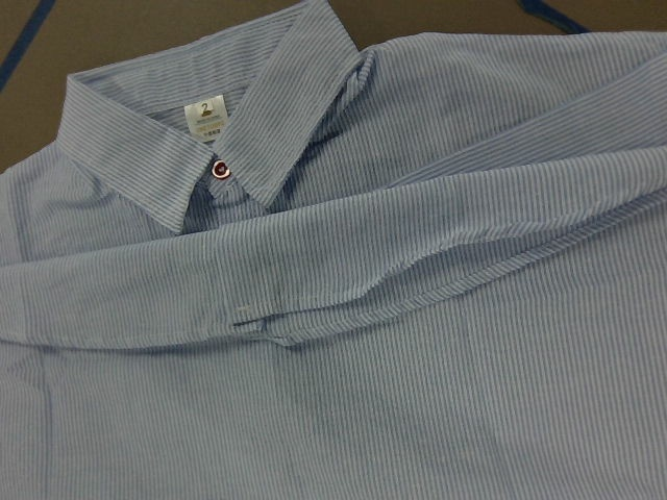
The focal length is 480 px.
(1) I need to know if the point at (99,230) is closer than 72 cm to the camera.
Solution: yes
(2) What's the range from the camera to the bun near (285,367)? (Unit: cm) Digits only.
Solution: bun not found
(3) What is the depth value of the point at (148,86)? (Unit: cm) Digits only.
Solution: 29.3
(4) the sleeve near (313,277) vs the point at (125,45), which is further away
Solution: point at (125,45)
